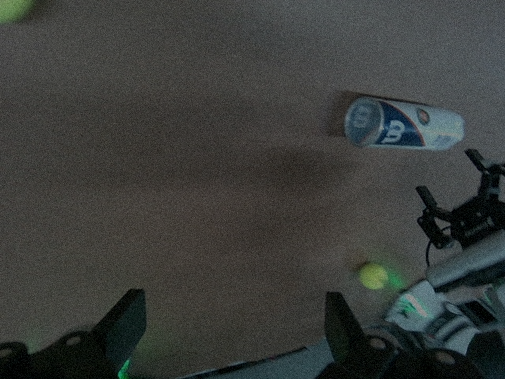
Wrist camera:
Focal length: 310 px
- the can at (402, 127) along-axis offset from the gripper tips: 12 inches
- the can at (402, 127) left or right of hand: Right
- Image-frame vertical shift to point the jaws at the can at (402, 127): Up
